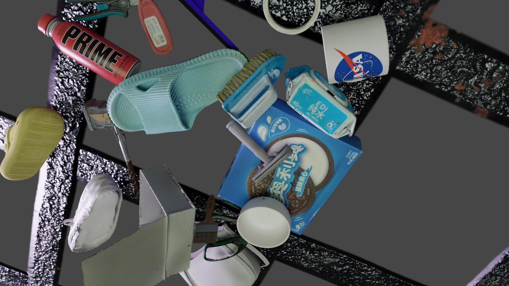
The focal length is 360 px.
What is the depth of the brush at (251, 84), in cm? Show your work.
Edges: (284, 57), (229, 114)
True span across the view ≈ 13.5 cm
Span in the image = sqrt((284 - 229)^2 + (114 - 57)^2) = 79 px
Depth = focal length * true span / span in the image = 360 * 13.5 / 79 = 61.5 cm
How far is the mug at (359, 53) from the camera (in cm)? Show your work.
Edges: (324, 54), (388, 44)
True span across the view ≈ 10.4 cm
Span in the image = sqrt((388 - 324)^2 + (54 - 44)^2) = 65 px
Depth = focal length * true span / span in the image = 360 * 10.4 / 65 = 57.6 cm
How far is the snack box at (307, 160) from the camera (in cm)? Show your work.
Edges: (285, 101), (234, 204)
True span across the view ≈ 22.6 cm
Span in the image = sqrt((285 - 234)^2 + (204 - 101)^2) = 115 px
Depth = focal length * true span / span in the image = 360 * 22.6 / 115 = 70.7 cm
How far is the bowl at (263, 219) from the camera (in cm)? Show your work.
Edges: (236, 222), (291, 222)
True span across the view ≈ 10.6 cm
Span in the image = 291 - 236 = 55 px
Depth = focal length * true span / span in the image = 360 * 10.6 / 55 = 69.4 cm
